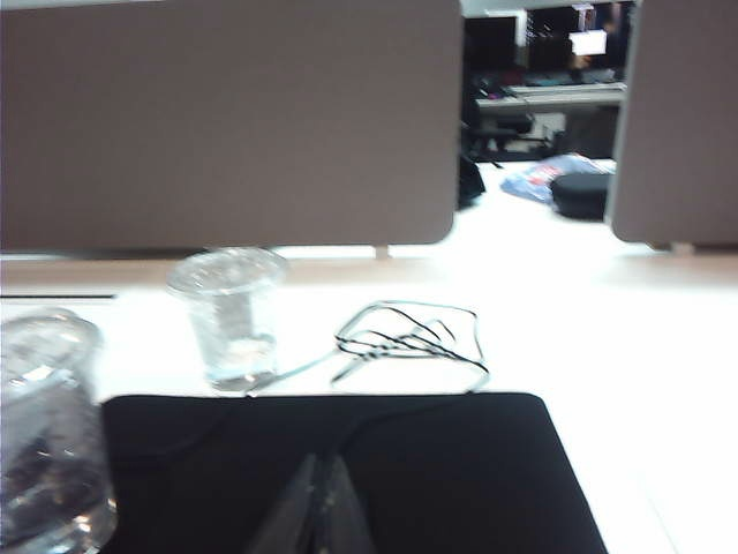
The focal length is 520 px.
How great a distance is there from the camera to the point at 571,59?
327.2cm

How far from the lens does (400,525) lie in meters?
0.30

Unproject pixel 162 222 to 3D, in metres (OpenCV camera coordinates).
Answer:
(-0.299, -0.074, 0.736)

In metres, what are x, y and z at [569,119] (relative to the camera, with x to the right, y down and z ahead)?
(1.248, -1.005, 3.399)

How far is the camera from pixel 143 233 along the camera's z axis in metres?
0.75

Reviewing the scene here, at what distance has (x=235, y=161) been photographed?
2.259ft

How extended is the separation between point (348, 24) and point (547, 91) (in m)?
3.06

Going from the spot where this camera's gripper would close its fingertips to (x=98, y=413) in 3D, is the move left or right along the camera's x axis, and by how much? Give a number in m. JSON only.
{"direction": "left", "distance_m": 0.144}

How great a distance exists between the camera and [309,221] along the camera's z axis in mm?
718

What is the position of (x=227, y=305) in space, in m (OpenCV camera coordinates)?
(-0.113, 0.023, 0.402)

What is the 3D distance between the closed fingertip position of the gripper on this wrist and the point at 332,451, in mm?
283

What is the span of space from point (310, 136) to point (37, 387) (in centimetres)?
48.8

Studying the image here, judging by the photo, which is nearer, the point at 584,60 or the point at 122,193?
the point at 122,193

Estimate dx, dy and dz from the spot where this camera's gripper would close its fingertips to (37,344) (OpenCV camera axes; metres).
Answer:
(-0.167, -0.001, 0.178)

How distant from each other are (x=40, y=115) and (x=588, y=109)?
323.9 centimetres

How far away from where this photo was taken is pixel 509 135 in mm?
3357

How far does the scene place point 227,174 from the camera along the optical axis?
2.289ft

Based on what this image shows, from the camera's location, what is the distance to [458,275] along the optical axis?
670mm

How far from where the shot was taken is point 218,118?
0.67 metres

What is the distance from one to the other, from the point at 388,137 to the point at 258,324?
337mm

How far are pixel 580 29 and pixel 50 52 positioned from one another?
3266 millimetres

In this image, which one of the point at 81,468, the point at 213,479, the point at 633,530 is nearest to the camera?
the point at 81,468

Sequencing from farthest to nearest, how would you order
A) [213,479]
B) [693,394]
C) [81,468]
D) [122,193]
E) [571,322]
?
[122,193] → [571,322] → [693,394] → [213,479] → [81,468]

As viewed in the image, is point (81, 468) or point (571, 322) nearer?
point (81, 468)

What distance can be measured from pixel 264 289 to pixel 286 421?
0.10 m

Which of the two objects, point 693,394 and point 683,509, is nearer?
point 683,509

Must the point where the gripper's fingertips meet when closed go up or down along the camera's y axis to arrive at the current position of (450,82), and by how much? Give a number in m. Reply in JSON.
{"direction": "up", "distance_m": 0.267}
